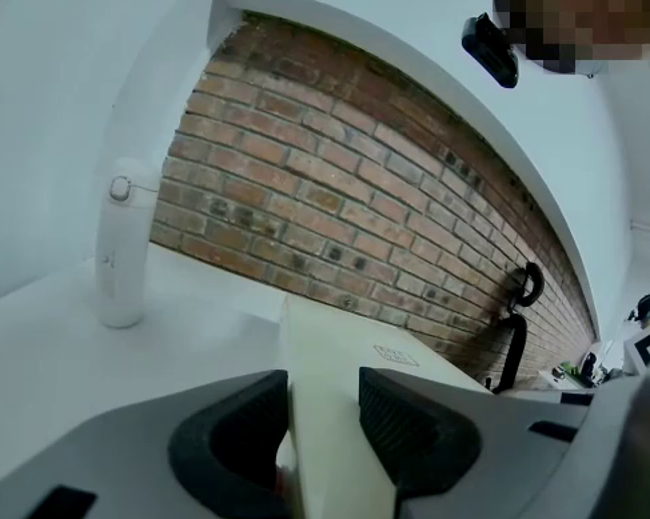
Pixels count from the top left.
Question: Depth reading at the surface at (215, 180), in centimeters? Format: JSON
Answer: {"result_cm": 46.6}

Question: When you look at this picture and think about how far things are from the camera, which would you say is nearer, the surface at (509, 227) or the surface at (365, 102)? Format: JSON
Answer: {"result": "surface at (365, 102)"}

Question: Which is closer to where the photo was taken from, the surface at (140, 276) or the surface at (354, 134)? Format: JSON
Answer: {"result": "surface at (140, 276)"}

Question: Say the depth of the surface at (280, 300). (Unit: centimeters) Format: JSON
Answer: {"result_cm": 51.0}

